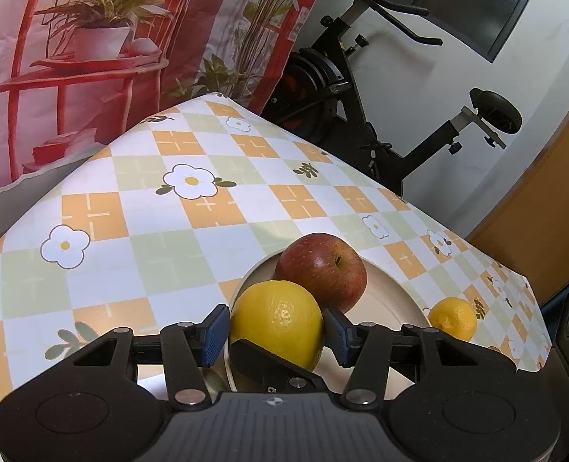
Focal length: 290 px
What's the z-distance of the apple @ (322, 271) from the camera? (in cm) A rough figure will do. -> Approx. 18 centimetres.
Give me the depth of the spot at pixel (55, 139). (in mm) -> Approx. 507 millimetres.
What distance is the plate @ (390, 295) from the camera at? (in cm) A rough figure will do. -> Approx. 26 centimetres.
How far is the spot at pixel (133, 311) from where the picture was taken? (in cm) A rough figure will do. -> Approx. 17 centimetres.
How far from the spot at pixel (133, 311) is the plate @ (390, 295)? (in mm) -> Approx. 218 millimetres.
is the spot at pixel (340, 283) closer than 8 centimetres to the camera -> No.
